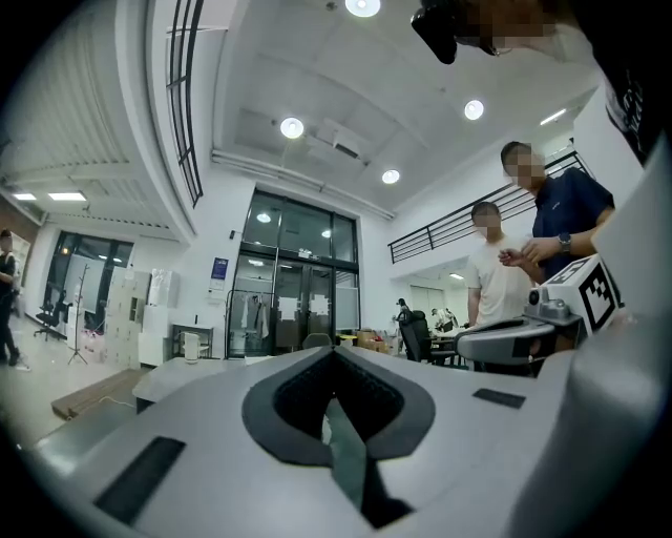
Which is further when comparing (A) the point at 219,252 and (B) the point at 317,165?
(B) the point at 317,165

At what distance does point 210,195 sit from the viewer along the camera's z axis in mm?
3035

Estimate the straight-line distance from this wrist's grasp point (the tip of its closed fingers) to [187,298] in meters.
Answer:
3.601

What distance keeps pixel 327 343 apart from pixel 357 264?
10.432ft

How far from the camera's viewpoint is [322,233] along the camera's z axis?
15.648 ft

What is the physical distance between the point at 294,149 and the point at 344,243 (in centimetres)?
324.6

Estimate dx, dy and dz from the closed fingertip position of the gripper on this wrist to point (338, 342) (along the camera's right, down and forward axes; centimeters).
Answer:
(18.5, 187.7, 387.9)

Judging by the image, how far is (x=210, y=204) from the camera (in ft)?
9.854

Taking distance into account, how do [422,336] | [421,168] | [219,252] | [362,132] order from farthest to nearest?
[421,168], [362,132], [219,252], [422,336]

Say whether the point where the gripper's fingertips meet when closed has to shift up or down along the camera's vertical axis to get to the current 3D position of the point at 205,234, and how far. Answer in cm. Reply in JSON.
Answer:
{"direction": "up", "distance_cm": 79.6}

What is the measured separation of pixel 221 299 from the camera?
2.719 metres

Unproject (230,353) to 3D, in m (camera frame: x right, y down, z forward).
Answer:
(-2.110, 1.764, 2.765)

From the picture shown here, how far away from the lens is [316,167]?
4.528m

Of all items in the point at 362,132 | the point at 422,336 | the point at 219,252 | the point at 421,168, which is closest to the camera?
the point at 422,336

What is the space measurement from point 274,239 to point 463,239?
15.913 feet

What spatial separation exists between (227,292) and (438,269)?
5.559m

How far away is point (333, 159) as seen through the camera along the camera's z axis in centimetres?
377.4

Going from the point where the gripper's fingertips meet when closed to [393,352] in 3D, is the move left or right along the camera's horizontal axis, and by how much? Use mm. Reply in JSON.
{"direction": "right", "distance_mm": 1605}

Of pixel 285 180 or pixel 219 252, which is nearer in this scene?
pixel 219 252

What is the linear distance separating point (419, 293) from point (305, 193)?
5572mm

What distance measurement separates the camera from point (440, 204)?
402.1 cm

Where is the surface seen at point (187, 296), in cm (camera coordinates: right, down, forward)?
(-274.8, 52.3, 239.2)

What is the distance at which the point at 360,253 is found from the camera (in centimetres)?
492.1

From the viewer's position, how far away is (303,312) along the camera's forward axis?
3.792m

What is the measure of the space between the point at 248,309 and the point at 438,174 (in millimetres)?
6702

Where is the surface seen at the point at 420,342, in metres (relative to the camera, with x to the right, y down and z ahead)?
(1.410, 1.150, 2.189)
